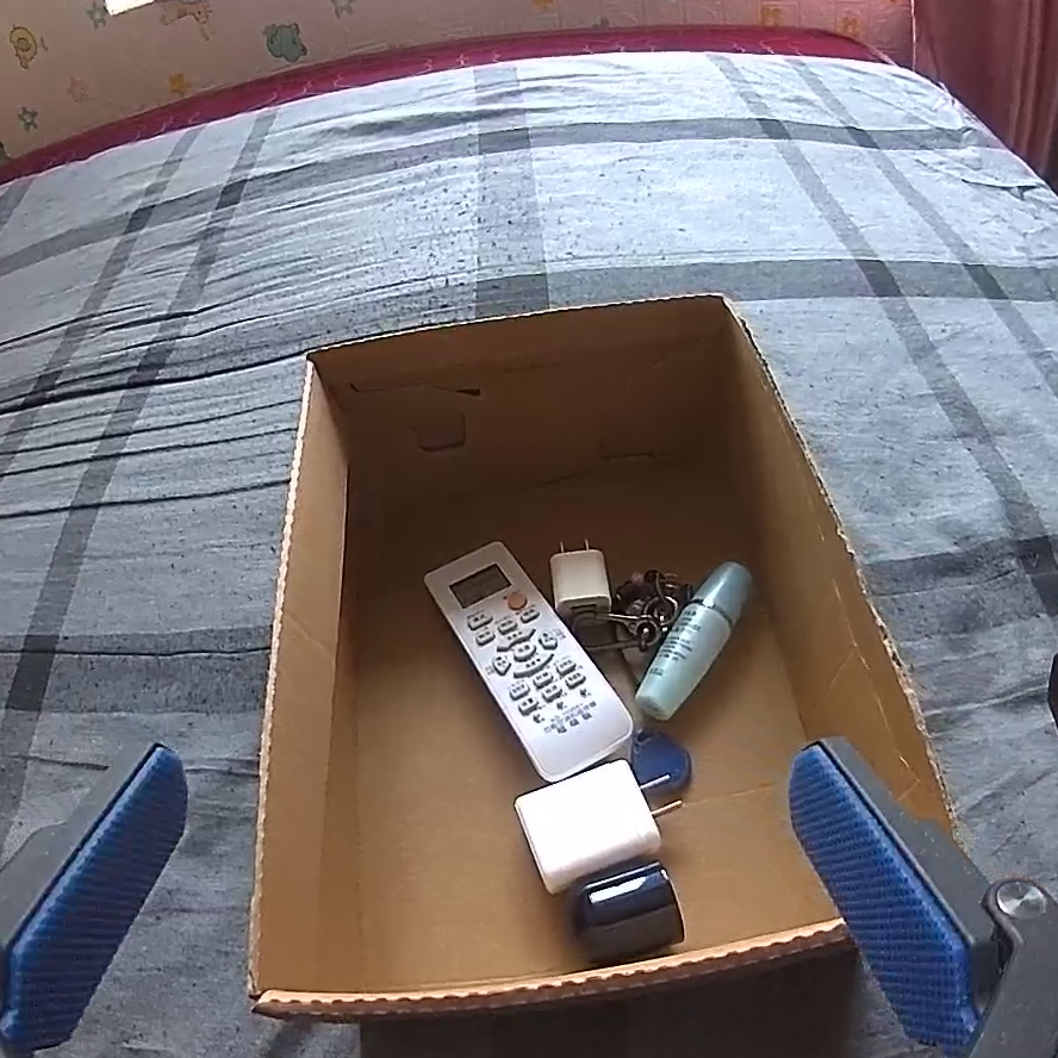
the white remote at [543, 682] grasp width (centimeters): 4.6
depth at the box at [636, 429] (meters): 0.403
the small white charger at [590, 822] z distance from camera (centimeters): 27.6
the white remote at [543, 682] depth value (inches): 12.7
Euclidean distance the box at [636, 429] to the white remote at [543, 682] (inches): 6.3
